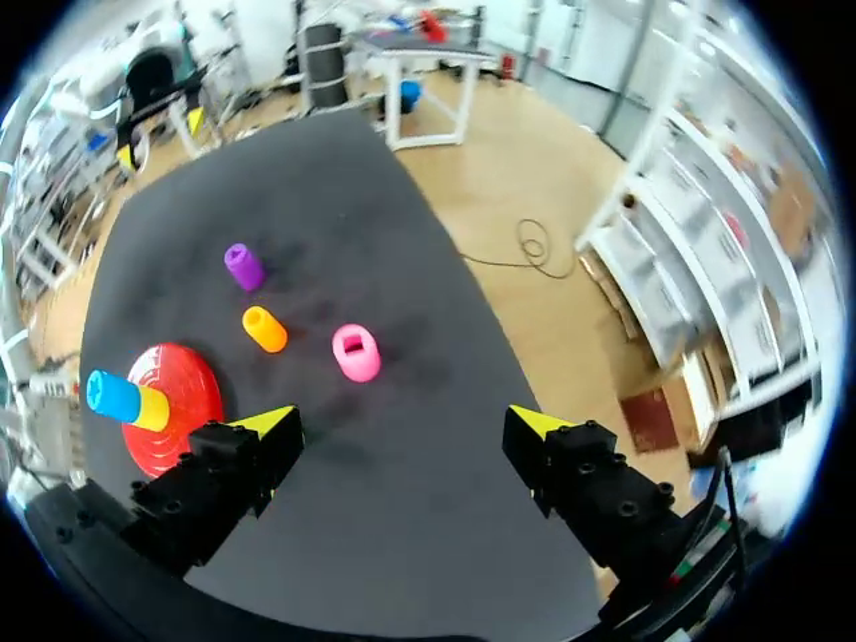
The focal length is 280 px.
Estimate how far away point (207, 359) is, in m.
0.267
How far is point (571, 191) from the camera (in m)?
1.535
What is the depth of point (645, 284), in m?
1.100
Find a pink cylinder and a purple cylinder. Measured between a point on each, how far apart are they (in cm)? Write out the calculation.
Pink cylinder: pixel (355, 347), depth ≈ 24.1 cm
Purple cylinder: pixel (248, 270), depth ≈ 27.7 cm
Difference in the image plane ≈ 15.5 cm
Depth difference = 27.7 − 24.1 = 3.6 cm
Total distance = √(difference in the image plane² + depth difference²) = √(15.5² + 3.6²) = 15.9 cm
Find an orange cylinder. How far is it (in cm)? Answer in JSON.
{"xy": [265, 331], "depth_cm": 24.2}
